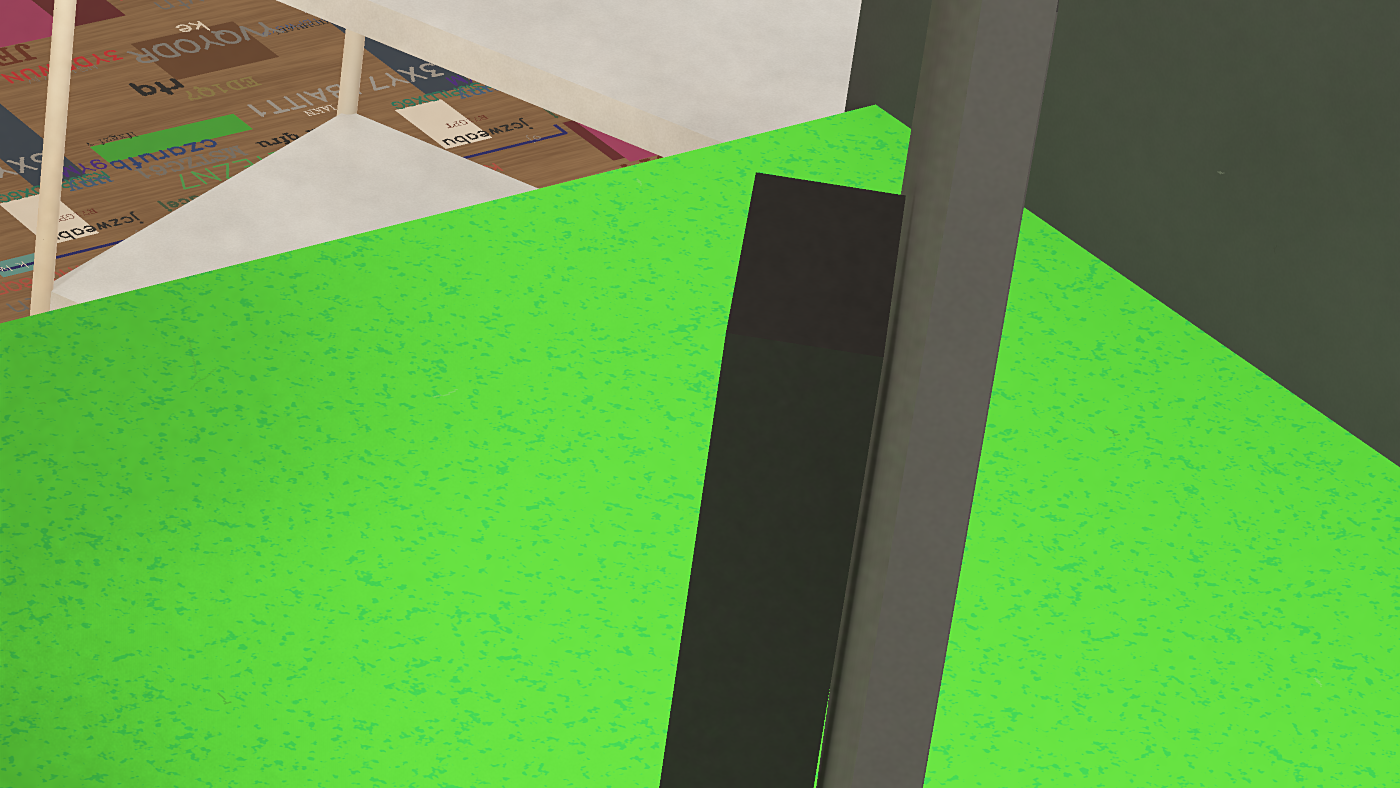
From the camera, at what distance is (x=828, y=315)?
0.930 metres

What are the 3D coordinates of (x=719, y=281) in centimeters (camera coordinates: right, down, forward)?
(0.5, -2.9, 151.7)

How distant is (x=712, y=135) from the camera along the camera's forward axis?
2034mm

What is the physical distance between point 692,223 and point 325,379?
13.6 cm

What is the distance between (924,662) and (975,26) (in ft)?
0.248

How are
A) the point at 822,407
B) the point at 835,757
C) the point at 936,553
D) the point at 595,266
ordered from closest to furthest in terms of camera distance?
the point at 936,553 → the point at 835,757 → the point at 822,407 → the point at 595,266

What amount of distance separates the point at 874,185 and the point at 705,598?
0.636 meters

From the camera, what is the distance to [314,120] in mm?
3496

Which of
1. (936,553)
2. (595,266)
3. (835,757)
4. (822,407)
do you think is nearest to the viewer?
(936,553)

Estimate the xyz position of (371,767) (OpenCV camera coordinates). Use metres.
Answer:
(-0.073, 0.083, 1.305)

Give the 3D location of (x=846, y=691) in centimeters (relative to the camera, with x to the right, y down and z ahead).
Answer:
(2.1, 4.3, 85.7)

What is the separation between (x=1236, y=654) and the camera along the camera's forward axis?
139.1 centimetres

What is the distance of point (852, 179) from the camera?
5.167 ft

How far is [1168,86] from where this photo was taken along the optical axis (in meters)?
1.516

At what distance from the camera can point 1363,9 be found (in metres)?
1.451

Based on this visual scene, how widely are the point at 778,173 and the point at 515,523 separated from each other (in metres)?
0.203

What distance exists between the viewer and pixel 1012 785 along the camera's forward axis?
1.331m

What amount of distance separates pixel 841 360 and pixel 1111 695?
45.9 cm

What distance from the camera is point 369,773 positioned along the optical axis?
1.303m

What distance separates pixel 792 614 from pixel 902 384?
173mm

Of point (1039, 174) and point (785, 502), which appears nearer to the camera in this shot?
point (785, 502)

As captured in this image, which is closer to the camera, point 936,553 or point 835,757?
point 936,553
